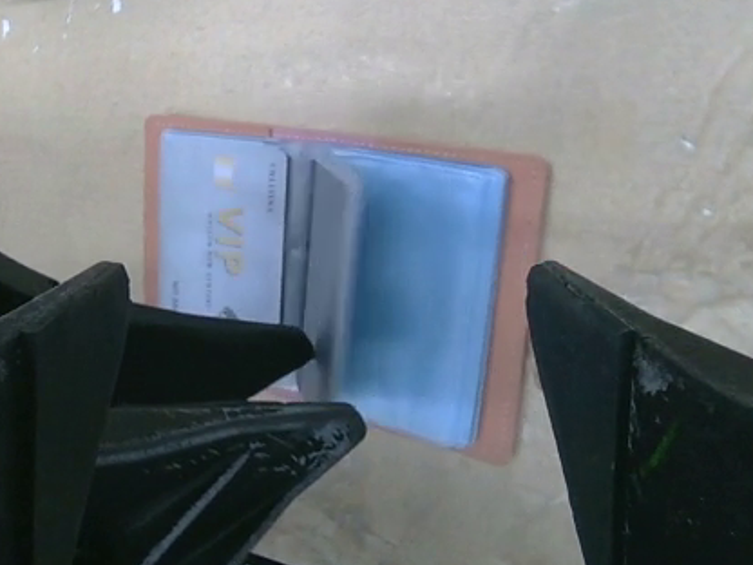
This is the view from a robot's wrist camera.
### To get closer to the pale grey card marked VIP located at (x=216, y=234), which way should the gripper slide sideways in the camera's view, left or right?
Left

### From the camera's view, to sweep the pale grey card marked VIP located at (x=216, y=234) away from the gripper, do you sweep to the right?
No

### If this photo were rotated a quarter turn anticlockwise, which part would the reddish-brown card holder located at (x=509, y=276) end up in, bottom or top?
Top

